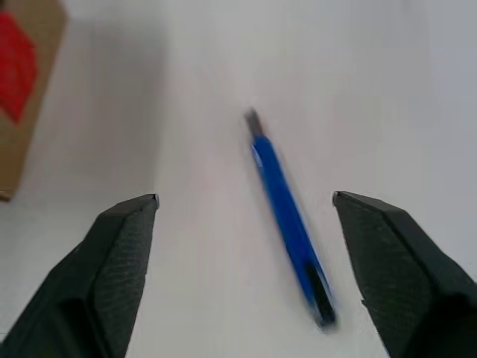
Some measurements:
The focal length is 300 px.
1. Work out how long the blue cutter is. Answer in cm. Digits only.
13.5
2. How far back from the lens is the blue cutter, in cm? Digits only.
16.9
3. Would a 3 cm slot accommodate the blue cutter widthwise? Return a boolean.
True
